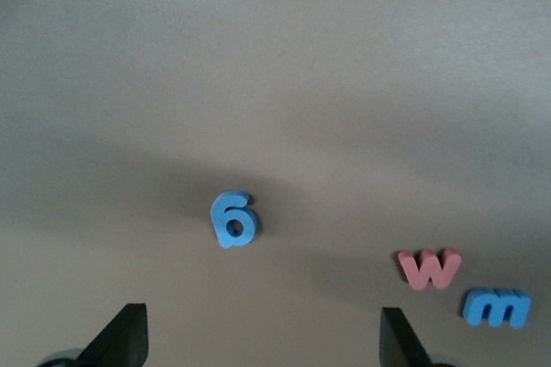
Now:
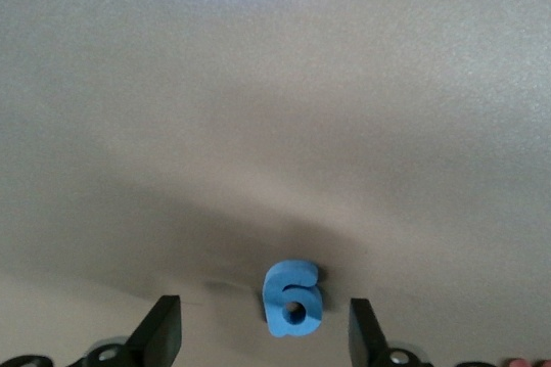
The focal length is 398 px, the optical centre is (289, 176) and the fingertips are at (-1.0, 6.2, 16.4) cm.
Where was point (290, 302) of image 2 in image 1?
[230, 220]
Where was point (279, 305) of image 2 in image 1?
[223, 223]
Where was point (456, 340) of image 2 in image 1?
[355, 240]
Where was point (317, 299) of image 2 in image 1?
[249, 215]
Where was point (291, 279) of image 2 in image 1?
[230, 203]
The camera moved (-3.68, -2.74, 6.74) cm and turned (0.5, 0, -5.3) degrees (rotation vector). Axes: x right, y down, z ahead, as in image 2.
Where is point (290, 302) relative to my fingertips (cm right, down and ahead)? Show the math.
In image 1: (230, 220)
Lens distortion: small
With the camera's turn undone = (230, 220) rotated by (-0.5, 0, 5.3) degrees = (226, 218)
Shift in y = 218 − 302 = -84 px
Pixels from centre = 218 − 176 = 42 px
Depth = (focal length × move down − pixels from centre × move ahead) ÷ shift = (398 × (-2.74) − 42 × 6.74) ÷ (-84) = (-1090.52 − 283.08) ÷ (-84) = -1373.6 ÷ (-84) = 16.4 cm
Right of the camera = (x − centre x) × depth ÷ focal length = (290 − 289) × 16.4 ÷ 398 = 0.0 cm
Down from the camera = (y − centre y) × depth ÷ focal length = (302 − 176) × 16.4 ÷ 398 = 5.2 cm
Offset = (right, down, depth) − fingertips = (0.0, 5.2, 16.4) − (-1.0, 6.2, 16.4) = (1.0, -1.0, 0.0) cm
Between the fingers? maybe
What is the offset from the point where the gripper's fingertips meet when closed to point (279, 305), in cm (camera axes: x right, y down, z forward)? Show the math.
In image 1: (223, 223)
Lens distortion: small
With the camera's turn undone = (223, 223) rotated by (-0.5, 0, 5.3) degrees = (219, 220)
Shift in y = 220 − 305 = -85 px
Pixels from centre = 220 − 176 = 44 px
Depth = (focal length × move down − pixels from centre × move ahead) ÷ shift = (398 × (-2.74) − 44 × 6.74) ÷ (-85) = (-1090.52 − 296.56) ÷ (-85) = -1387.08 ÷ (-85) = 16.3 cm
Right of the camera = (x − centre x) × depth ÷ focal length = (279 − 289) × 16.3 ÷ 398 = -0.4 cm
Down from the camera = (y − centre y) × depth ÷ focal length = (305 − 176) × 16.3 ÷ 398 = 5.3 cm
Offset = (right, down, depth) − fingertips = (-0.4, 5.3, 16.3) − (-1.0, 6.2, 16.4) = (0.6, -0.9, -0.1) cm
Between the fingers? yes
